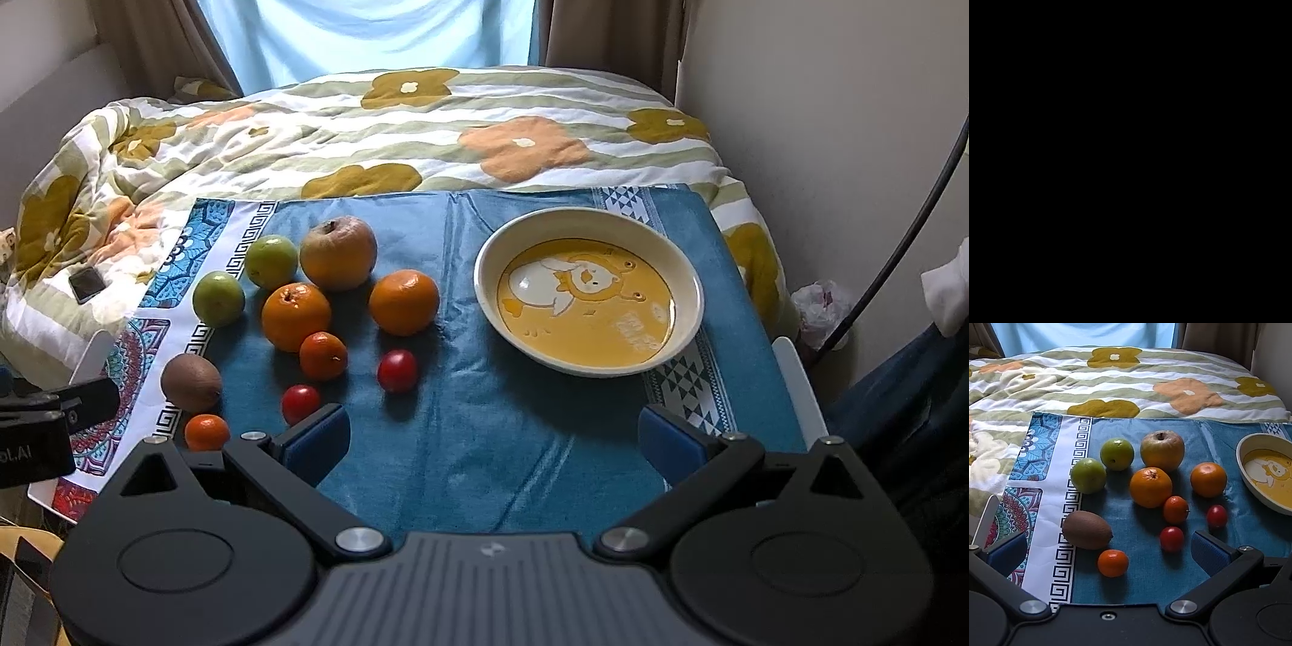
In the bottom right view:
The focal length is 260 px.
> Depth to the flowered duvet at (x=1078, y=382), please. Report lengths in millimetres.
about 1092 millimetres
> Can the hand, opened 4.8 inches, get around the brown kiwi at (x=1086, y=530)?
yes
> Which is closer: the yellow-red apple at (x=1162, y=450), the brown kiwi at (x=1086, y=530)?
the brown kiwi
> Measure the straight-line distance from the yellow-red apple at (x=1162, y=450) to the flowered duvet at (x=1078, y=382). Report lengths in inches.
about 32.6 inches
